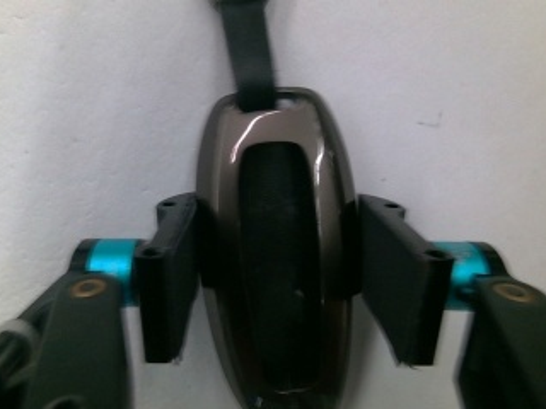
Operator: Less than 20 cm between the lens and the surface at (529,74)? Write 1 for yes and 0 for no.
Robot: 1
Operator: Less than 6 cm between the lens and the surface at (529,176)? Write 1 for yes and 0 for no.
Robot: 0
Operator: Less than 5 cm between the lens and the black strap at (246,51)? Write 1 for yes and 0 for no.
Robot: 0
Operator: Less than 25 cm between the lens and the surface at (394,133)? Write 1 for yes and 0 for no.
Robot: 1
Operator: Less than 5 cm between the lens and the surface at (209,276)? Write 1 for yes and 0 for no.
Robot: 0
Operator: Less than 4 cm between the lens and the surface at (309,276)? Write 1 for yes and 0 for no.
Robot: 0
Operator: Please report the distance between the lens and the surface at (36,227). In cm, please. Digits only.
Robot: 10.5
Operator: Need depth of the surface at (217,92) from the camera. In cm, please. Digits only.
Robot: 10.5
